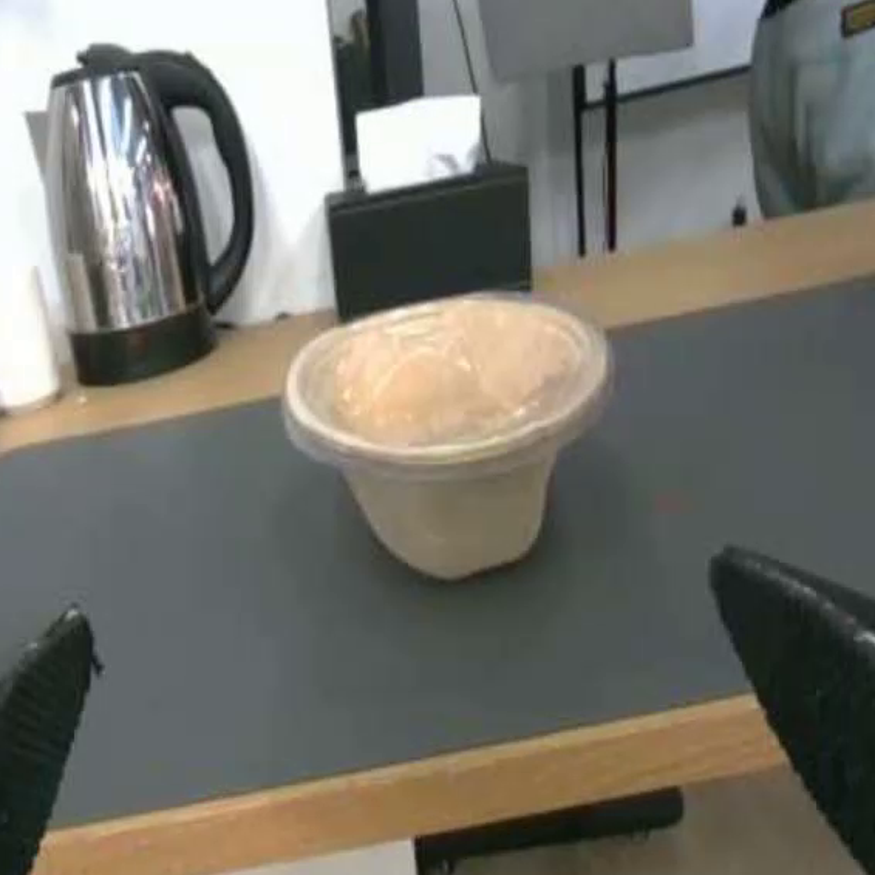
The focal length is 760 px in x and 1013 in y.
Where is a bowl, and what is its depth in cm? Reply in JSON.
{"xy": [444, 407], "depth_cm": 41.3}
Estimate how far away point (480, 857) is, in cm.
139.2
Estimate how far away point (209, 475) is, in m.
0.49
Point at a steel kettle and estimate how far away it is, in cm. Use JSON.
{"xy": [146, 283], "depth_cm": 71.6}
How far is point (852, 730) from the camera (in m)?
0.09
